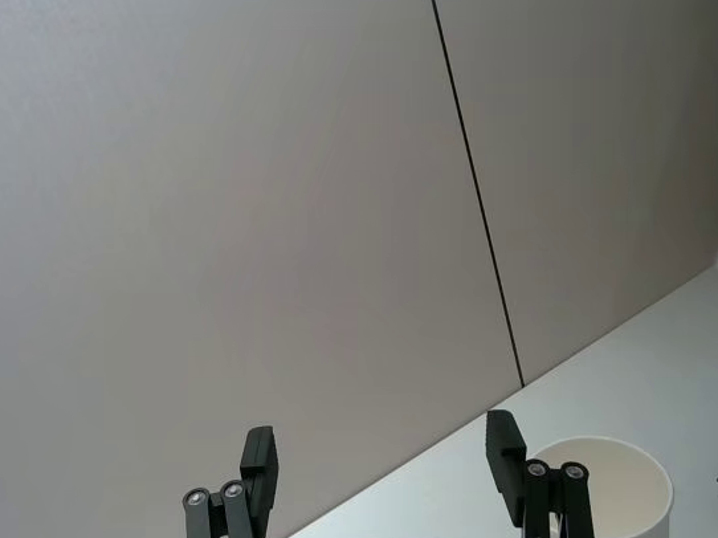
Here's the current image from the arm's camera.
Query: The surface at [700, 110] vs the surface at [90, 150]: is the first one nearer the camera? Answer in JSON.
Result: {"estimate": false}
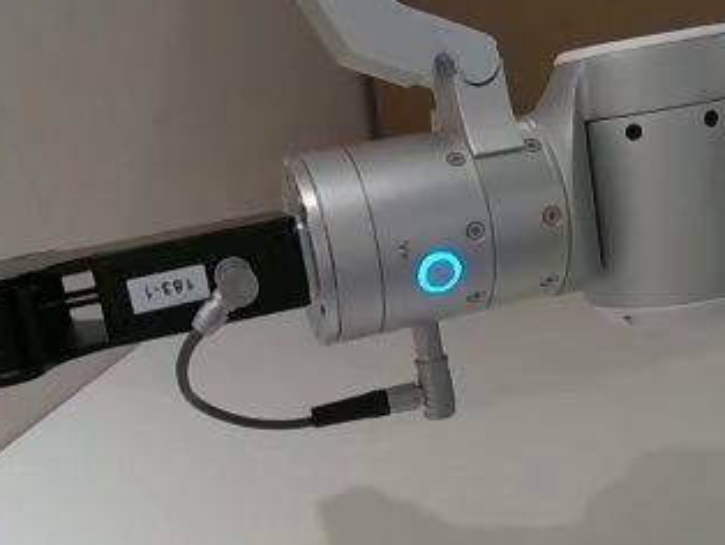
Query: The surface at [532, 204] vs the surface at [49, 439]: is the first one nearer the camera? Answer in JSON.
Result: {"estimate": true}
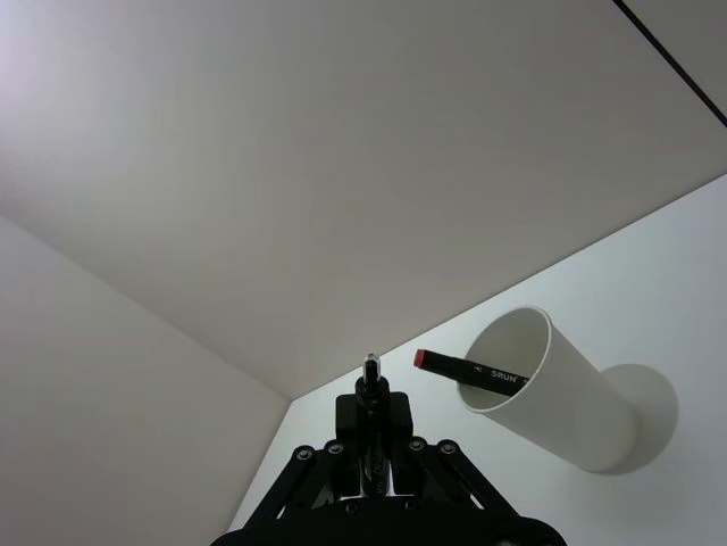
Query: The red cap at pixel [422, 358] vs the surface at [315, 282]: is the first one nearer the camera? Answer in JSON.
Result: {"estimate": true}
